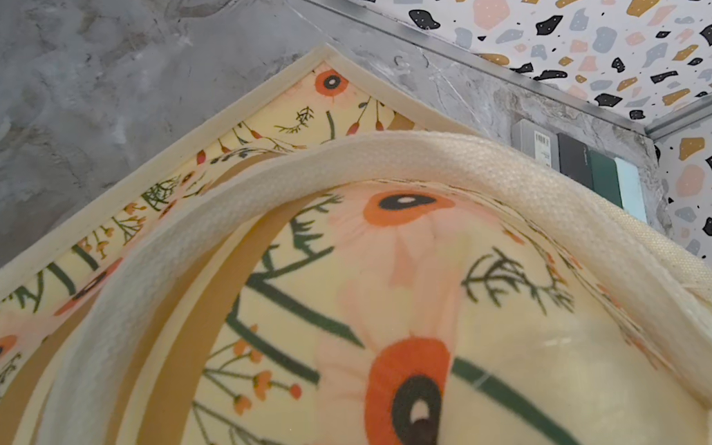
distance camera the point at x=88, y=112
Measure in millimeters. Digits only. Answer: 399
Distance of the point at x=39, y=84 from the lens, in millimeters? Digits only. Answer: 389
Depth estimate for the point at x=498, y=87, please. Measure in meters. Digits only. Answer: 0.626
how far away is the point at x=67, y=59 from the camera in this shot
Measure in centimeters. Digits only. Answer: 40.1
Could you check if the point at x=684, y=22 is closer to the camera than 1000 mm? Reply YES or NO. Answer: YES
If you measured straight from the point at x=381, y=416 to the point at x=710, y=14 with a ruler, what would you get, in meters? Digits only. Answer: 0.738
